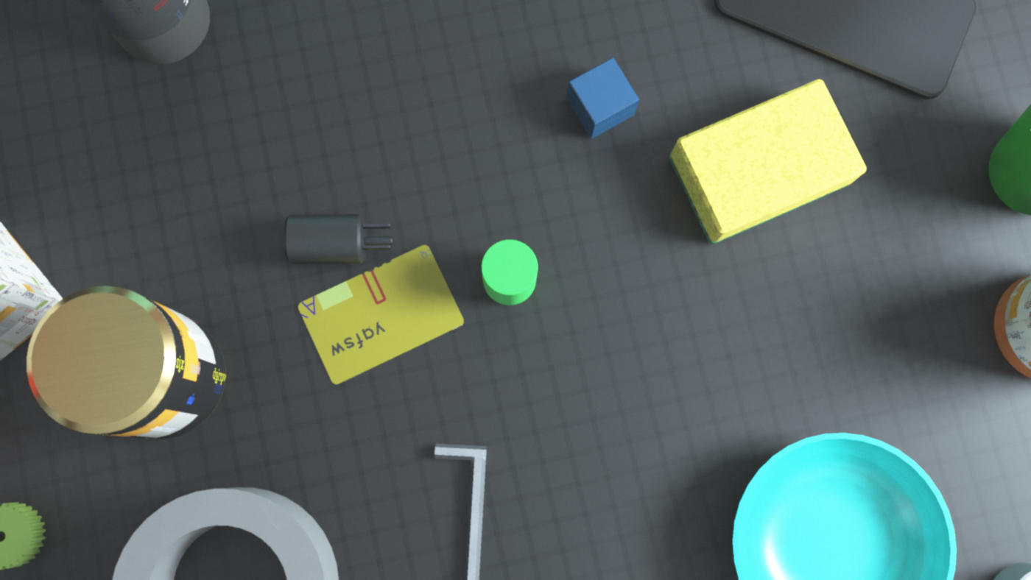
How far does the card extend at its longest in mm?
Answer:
It's 86 mm long.
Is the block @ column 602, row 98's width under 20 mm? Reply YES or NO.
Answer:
NO.
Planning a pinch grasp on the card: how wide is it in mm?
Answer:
About 54 mm across.
